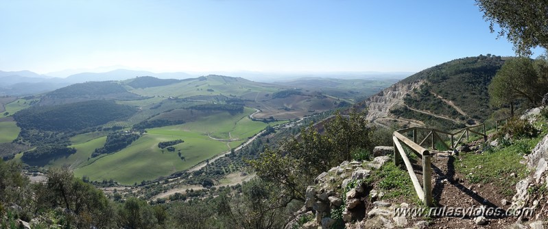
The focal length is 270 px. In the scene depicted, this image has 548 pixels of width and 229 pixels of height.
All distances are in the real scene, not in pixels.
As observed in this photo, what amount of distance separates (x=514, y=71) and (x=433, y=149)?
30.0 m

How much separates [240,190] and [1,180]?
55949mm

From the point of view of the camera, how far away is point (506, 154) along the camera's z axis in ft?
31.1

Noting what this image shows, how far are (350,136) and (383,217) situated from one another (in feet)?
37.2

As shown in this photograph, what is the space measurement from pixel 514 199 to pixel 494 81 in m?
37.8

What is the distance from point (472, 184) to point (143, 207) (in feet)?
143

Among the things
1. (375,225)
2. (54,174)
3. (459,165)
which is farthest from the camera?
(54,174)

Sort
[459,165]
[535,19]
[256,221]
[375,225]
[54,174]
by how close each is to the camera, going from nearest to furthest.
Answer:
[375,225], [459,165], [535,19], [256,221], [54,174]

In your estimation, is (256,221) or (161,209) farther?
(161,209)

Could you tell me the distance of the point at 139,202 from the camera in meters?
42.4

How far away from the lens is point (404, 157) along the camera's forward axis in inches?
337

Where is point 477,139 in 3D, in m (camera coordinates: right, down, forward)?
(12.99, 1.60, 17.31)

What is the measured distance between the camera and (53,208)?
2844 cm

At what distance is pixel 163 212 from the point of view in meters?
45.9

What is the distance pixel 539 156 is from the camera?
7387 millimetres

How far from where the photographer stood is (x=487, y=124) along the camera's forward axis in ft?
103

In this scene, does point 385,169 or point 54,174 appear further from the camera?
point 54,174

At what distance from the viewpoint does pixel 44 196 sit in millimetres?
30000

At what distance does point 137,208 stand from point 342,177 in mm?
38260

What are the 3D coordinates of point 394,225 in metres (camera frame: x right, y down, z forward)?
(3.20, 2.95, 7.23)

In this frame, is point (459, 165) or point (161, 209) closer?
point (459, 165)

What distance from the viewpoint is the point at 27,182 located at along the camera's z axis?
38.2m

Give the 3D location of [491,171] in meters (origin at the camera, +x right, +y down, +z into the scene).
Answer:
(6.68, 1.76, 8.34)
